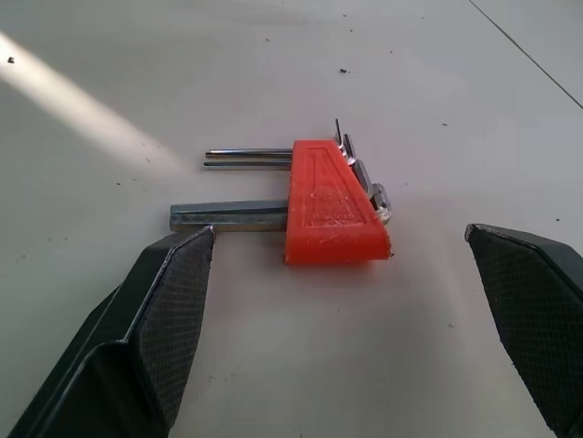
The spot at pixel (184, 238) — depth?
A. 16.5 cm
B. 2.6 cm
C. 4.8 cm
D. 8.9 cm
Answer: D
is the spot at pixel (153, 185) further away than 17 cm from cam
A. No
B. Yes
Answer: A
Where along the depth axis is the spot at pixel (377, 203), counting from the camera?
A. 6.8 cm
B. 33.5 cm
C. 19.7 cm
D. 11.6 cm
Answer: D
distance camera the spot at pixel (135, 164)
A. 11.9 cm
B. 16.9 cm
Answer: A
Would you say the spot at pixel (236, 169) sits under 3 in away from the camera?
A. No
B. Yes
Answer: A
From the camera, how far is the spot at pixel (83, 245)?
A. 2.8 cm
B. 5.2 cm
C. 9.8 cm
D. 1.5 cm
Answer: C
